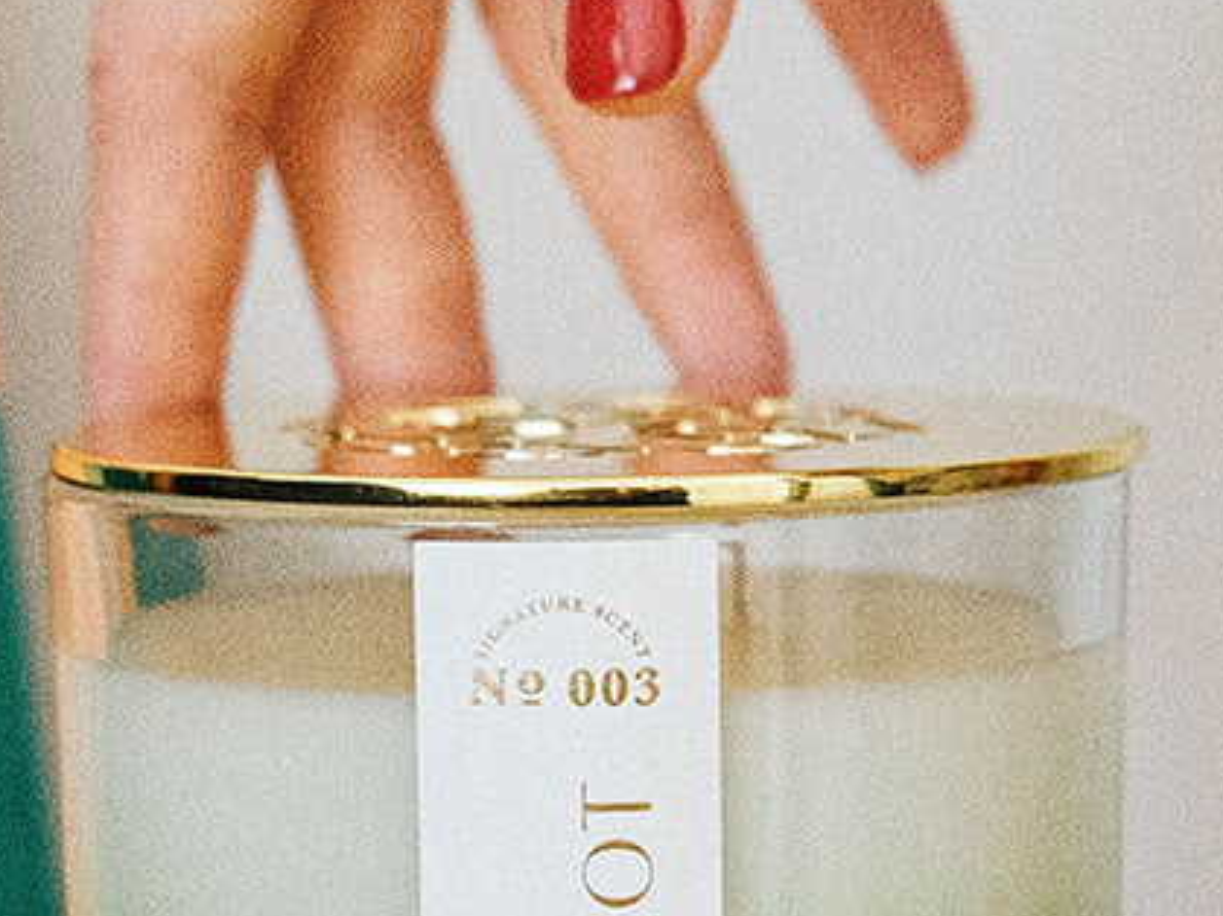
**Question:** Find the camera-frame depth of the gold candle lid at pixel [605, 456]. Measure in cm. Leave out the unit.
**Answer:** 52.2

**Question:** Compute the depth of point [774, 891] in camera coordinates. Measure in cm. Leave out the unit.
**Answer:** 51.5

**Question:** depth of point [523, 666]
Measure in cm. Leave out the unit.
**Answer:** 50.7

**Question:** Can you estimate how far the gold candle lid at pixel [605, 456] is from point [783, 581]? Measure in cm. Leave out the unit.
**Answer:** 2.1

